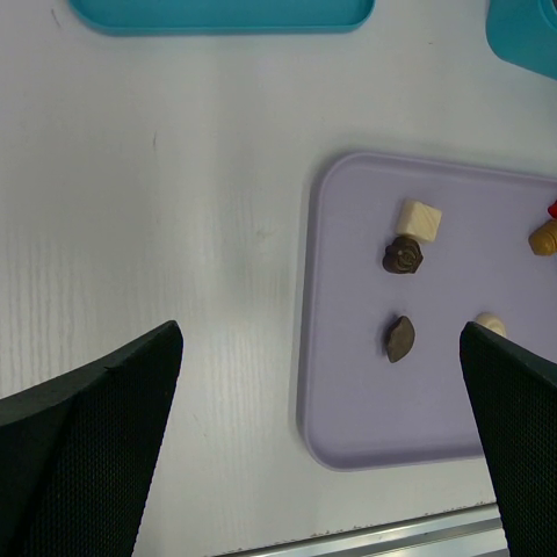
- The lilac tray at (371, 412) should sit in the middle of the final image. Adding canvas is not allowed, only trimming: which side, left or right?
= left
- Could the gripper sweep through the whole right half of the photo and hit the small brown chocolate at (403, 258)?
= yes
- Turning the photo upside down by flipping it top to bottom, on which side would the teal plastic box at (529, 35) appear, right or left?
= right
